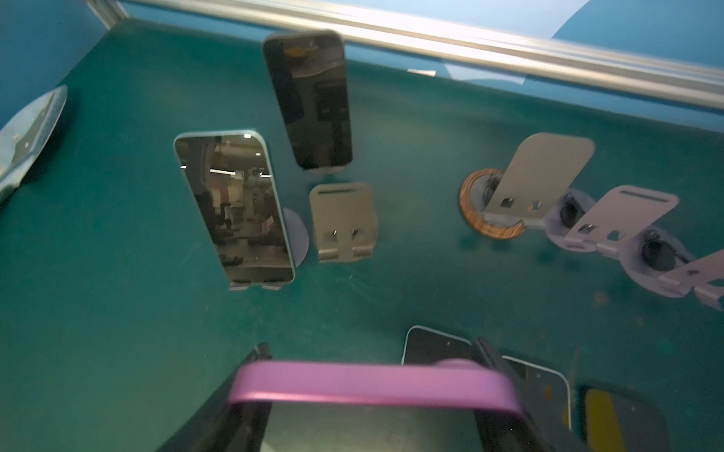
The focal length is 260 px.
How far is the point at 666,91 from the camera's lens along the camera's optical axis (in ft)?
1.022

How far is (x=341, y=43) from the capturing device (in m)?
0.214

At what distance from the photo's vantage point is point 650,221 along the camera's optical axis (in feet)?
0.838

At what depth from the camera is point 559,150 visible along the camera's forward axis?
0.230m

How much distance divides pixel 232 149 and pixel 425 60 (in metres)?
0.354

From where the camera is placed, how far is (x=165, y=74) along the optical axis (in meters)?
0.419

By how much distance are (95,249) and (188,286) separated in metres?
0.132

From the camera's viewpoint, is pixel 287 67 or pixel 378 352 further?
pixel 378 352

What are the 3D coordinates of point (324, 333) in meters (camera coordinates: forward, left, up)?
(0.287, 0.040, -0.107)

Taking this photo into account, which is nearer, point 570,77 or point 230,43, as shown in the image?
point 570,77

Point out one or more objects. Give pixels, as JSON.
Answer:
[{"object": "purple phone", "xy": [373, 384]}]

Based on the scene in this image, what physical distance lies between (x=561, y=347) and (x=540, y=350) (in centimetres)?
2.3

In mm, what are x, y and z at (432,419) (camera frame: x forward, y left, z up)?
(257, -67, -172)

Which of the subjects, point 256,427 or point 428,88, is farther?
point 428,88

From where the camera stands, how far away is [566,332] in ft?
0.937

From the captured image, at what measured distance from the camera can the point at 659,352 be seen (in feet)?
0.915

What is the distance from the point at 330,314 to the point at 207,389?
13.6 cm

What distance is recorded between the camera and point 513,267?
309 millimetres
